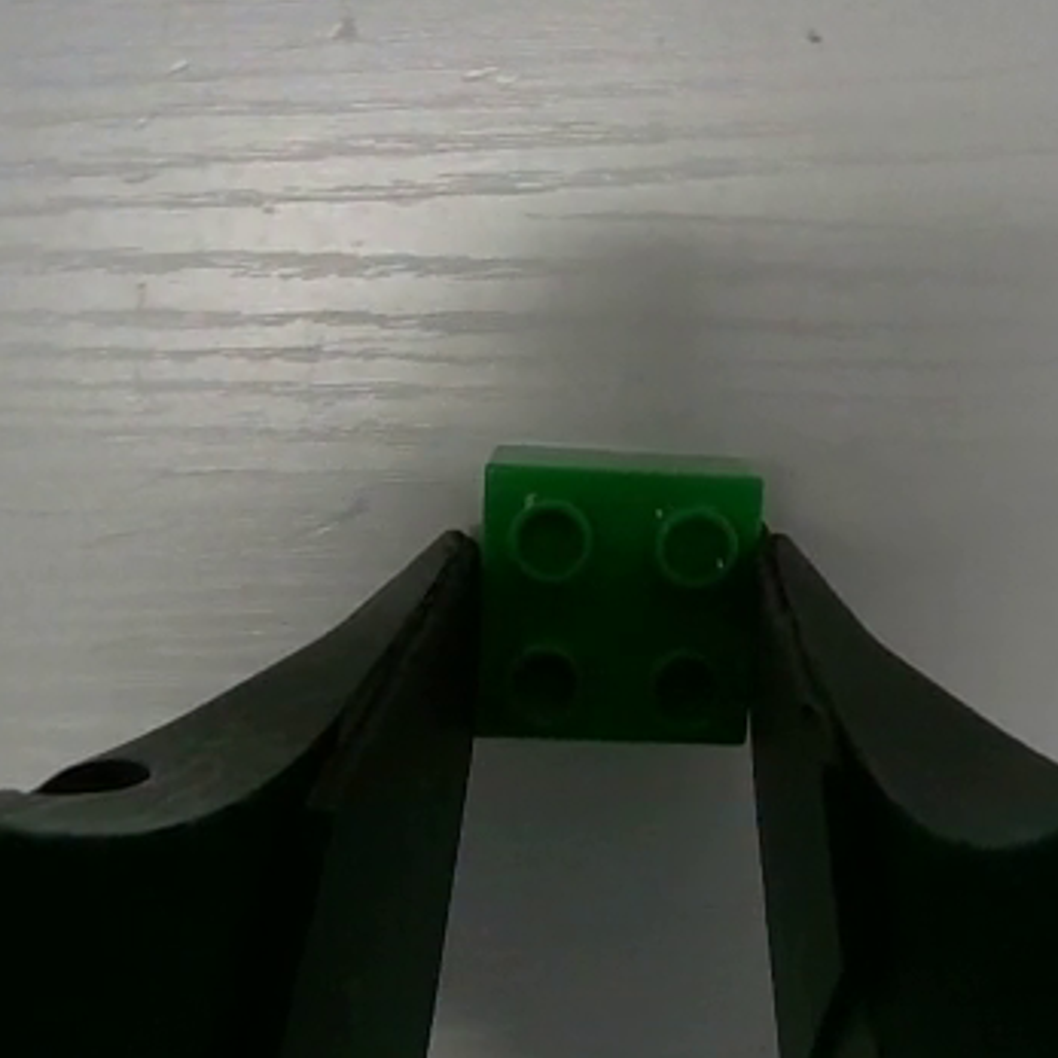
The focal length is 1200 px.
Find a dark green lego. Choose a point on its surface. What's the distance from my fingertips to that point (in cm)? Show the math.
Where the fingertips would meet: pixel (618, 563), depth ~ 14.9 cm
Dark green lego: pixel (617, 550), depth ~ 13.5 cm
Ahead = object depth - fingertip depth = 13.5 - 14.9 = -1.4 cm
Right of the fingertips ~ 0.1 cm
Down from the fingertips ~ -0.3 cm
Distance = sqrt(ahead**2 + right**2 + down**2) = sqrt((-1.4)**2 + 0.1**2 + (-0.3)**2) = 1.4 cm
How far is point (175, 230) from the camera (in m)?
0.147
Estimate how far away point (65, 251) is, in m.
0.146
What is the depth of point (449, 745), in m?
0.121
